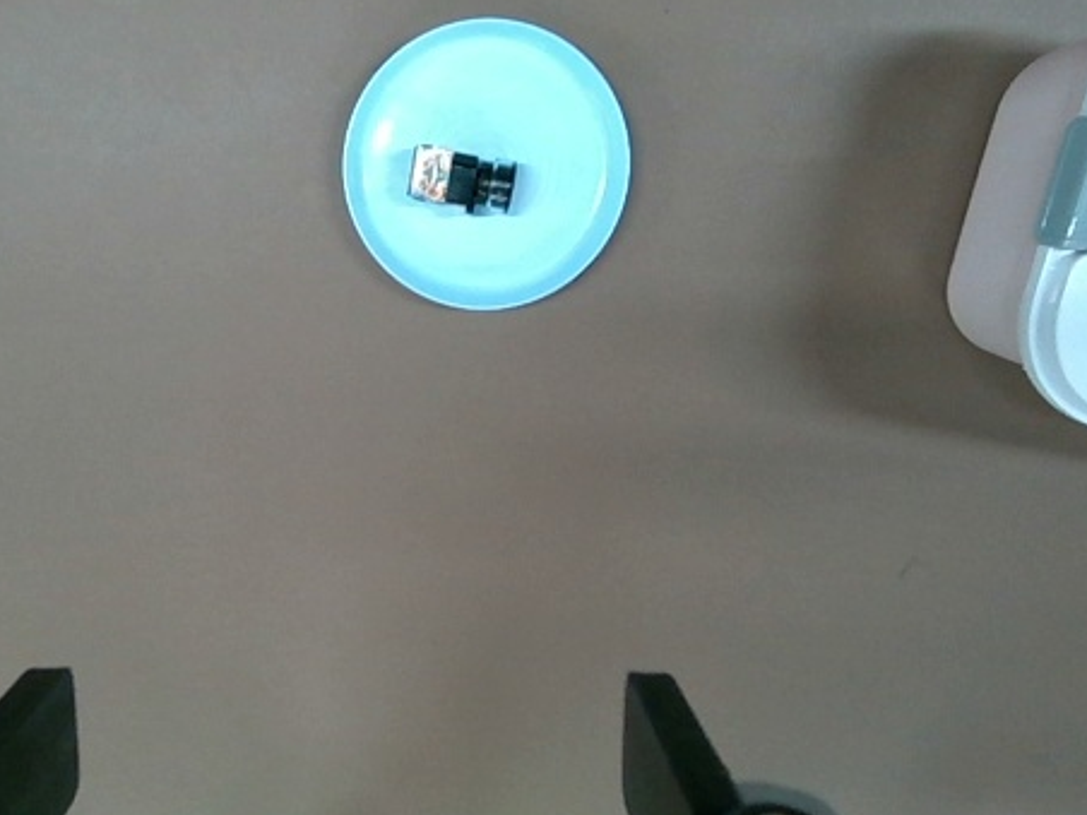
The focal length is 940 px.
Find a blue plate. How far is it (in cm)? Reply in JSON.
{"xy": [501, 90], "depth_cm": 60.8}
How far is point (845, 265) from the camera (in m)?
0.62
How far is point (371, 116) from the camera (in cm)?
60.9
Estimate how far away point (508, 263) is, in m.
0.63
